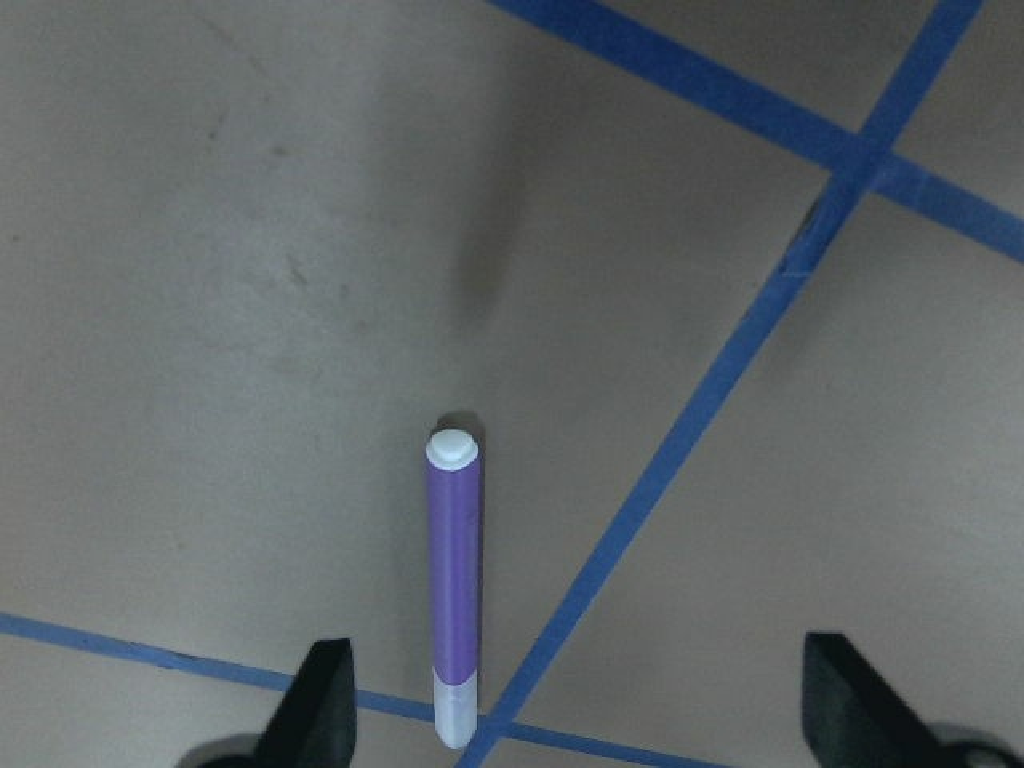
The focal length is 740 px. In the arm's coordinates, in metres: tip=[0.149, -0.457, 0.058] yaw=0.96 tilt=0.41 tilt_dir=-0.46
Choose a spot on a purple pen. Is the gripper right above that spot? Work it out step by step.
Purple pen: pixel (453, 455)
Going straight down, the gripper lands at: (540, 453)
Offset right in the image ≈ -0.026 m
Offset up in the image ≈ 0.009 m
Image right, in the arm's axes = (cos(yaw), sin(yaw)) = (cos(0.96), sin(0.96)) = (0.574, 0.819)
Image up, in the arm's axes = (-sin(yaw), cos(yaw)) = (-0.819, 0.574)
Move = offset right · image right + offset up · image up = -0.026 · (0.574, 0.819) + 0.009 · (-0.819, 0.574) = (-0.022, -0.016) m
Goal = tip + move = (0.149, -0.457) + (-0.022, -0.016) = (0.127, -0.473) m
Length of the move = √((-0.022)² + (-0.016)²) = 0.027 m
Lined up (within 0.02 m)? 0.027 ≥ 0.02, so no
